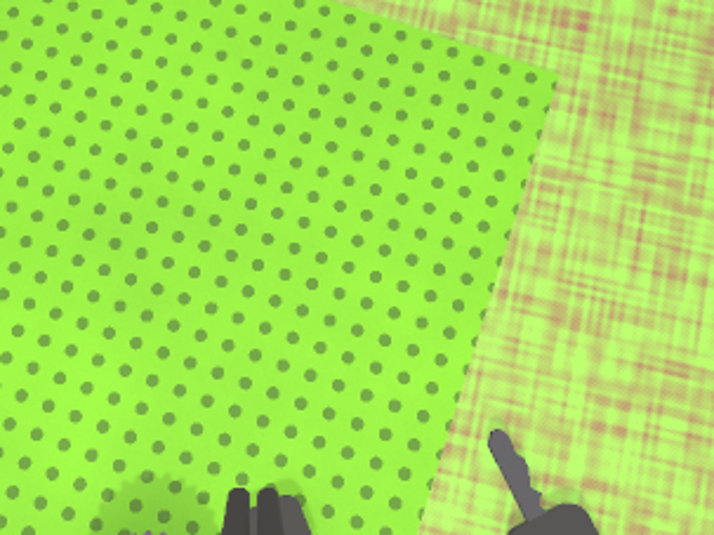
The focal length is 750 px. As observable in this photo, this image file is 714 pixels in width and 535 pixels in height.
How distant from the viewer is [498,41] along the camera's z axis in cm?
26.4

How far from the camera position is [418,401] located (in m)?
0.234

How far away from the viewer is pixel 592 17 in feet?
0.884

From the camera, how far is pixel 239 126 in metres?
0.246

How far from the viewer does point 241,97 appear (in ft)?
0.814

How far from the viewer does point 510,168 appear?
0.253 m

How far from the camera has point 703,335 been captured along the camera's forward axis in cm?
25.0
